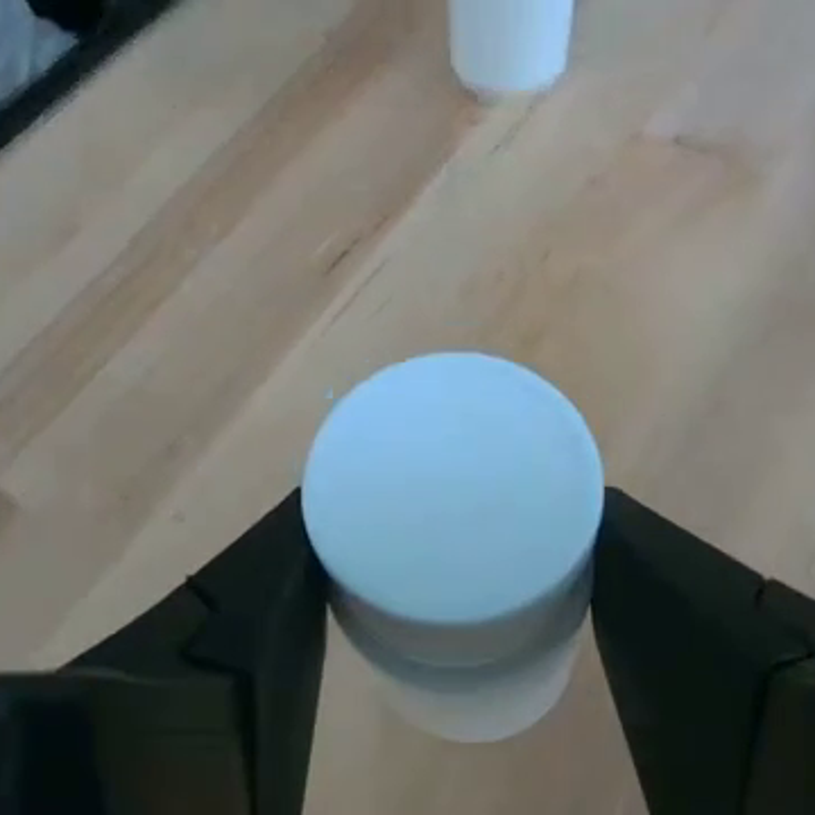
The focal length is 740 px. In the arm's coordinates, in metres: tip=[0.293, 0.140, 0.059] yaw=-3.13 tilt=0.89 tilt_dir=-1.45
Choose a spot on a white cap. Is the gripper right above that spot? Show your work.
White cap: at (456, 519)
Going straight down, the gripper lands at: (473, 531)
Error right in the picture: about -0.001 m
Error up in the picture: about -0.007 m
Picture right, in the arm's axes = (cos(yaw), sin(yaw)) = (cos(-3.13), sin(-3.13)) = (-1.000, -0.012)
Picture up, in the arm's axes = (-sin(yaw), cos(yaw)) = (0.012, -1.000)
Move = error right * picture right + error up * picture up = -0.001 * (-1.000, -0.012) + (-0.007) * (0.012, -1.000) = (0.001, 0.007) m
Target = tip + move = (0.293, 0.140) + (0.001, 0.007) = (0.294, 0.147) m
Distance to move = sqrt(0.001^2 + 0.007^2) = 0.007 m
Lined up (within 0.02 m)? 0.007 < 0.02, so yes
